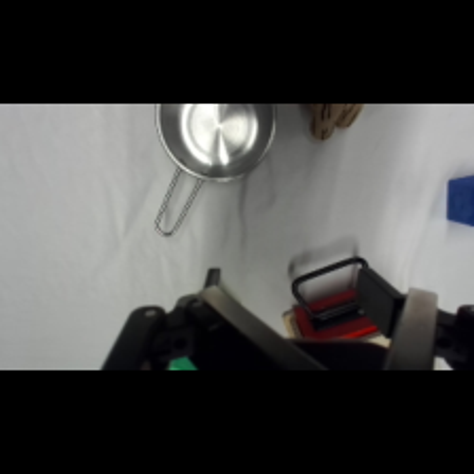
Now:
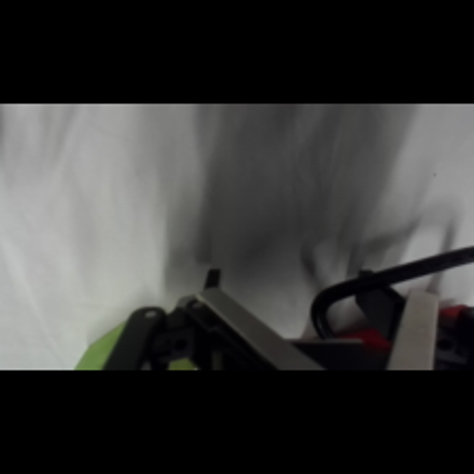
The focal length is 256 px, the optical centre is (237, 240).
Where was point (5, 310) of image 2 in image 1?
[157, 287]
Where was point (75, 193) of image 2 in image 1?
[190, 236]
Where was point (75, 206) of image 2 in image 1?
[190, 241]
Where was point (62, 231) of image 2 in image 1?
[184, 251]
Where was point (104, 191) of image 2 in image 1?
[201, 234]
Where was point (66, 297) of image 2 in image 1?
[183, 280]
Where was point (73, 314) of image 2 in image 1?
[185, 288]
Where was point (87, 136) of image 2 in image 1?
[197, 215]
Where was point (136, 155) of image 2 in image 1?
[214, 220]
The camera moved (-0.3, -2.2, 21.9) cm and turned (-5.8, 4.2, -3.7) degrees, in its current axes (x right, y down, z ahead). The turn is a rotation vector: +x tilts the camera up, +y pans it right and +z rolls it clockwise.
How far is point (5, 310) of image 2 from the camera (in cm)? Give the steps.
In image 1: (157, 287)
Lens distortion: small
With the camera's turn undone = (157, 287) rotated by (5.8, -4.2, 3.7) degrees = (135, 256)
Disparity in x = 135 - 5 = 130 px
Pixels from centre = 135 - 237 = -102 px
Depth = (focal length · move right - pixels from centre · move ahead) / disparity = (256 · (-0.3) - (-102) · 21.9) / 130 = (-76.8 - (-2233.8)) / 130 = 2157 / 130 = 16.6 cm
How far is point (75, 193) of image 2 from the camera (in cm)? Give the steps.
In image 1: (190, 236)
Lens distortion: small
With the camera's turn undone = (190, 236) rotated by (5.8, -4.2, 3.7) degrees = (171, 206)
Disparity in x = 171 - 75 = 96 px
Pixels from centre = 171 - 237 = -66 px
Depth = (focal length · move right - pixels from centre · move ahead) / disparity = (256 · (-0.3) - (-66) · 21.9) / 96 = (-76.8 - (-1445.4)) / 96 = 1368.6 / 96 = 14.3 cm
